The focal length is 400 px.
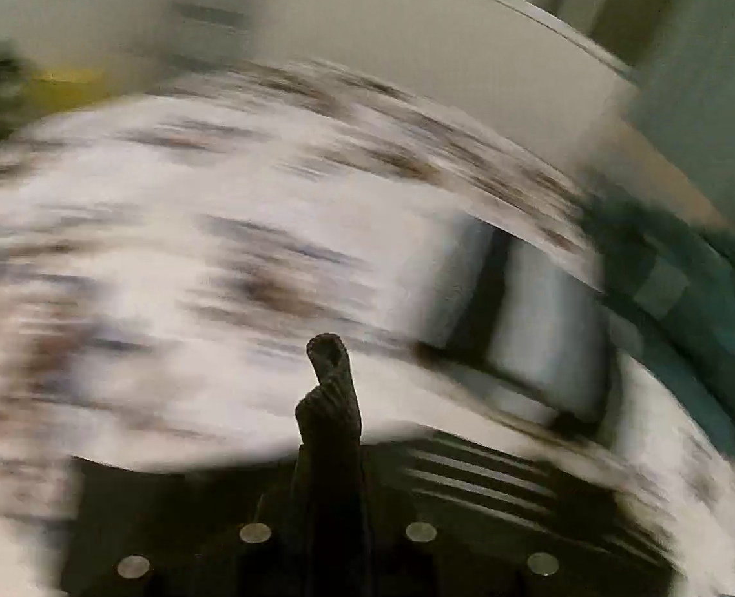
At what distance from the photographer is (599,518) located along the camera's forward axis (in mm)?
331

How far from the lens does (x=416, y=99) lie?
3.392 ft

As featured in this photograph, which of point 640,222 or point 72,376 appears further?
point 640,222

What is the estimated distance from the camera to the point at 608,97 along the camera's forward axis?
1.026 m

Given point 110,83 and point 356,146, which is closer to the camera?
point 356,146

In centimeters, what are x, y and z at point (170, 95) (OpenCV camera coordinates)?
(-34.3, -38.5, 59.5)

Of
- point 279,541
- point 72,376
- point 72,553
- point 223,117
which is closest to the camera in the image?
point 279,541

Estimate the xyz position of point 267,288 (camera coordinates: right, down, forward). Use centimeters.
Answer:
(-9.4, -1.1, 36.8)

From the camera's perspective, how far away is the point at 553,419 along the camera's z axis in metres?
0.361

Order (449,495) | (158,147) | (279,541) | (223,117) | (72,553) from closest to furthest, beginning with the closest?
1. (279,541)
2. (72,553)
3. (449,495)
4. (158,147)
5. (223,117)

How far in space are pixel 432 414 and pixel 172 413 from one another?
0.220 m

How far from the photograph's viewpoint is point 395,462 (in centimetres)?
29.7

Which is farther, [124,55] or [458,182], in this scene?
[124,55]

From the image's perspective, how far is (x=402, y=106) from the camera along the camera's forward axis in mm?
929

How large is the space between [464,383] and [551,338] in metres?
0.102

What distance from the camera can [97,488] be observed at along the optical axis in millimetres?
194

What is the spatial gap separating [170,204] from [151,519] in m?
0.327

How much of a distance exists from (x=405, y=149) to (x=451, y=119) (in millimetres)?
386

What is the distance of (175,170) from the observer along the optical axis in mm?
440

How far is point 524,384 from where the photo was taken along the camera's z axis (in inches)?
13.53

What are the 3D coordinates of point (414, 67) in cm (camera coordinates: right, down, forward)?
(18.2, -82.7, 124.2)

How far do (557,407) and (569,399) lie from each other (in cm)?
1.7

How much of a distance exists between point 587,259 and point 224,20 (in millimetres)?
1465
